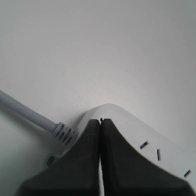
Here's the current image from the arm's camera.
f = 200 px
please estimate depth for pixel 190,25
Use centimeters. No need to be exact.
25 cm

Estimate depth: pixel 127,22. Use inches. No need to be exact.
8 in

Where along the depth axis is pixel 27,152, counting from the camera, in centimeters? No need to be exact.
14 cm

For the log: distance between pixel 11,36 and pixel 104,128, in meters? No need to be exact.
0.11 m

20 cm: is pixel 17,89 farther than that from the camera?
no

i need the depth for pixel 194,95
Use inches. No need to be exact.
9 in

